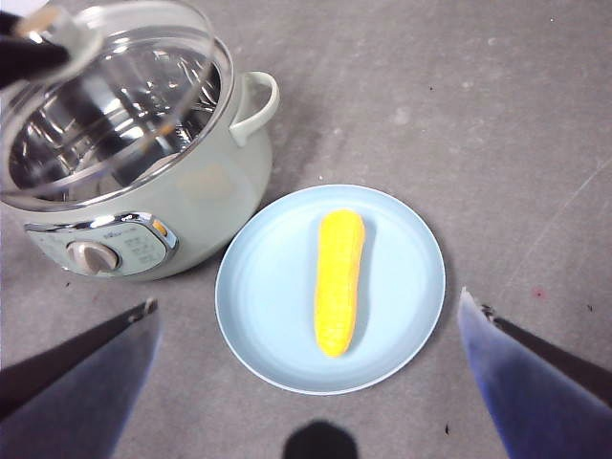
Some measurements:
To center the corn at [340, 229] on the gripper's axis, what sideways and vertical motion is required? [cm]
Right 2.5 centimeters, down 6.5 centimeters
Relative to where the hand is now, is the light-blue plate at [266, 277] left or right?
Left
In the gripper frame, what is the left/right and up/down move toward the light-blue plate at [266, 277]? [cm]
Left 4.4 centimeters, down 11.8 centimeters
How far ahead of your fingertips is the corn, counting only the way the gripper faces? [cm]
Roughly 23.5 centimeters
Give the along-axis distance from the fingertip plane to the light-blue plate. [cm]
Roughly 24.6 centimeters
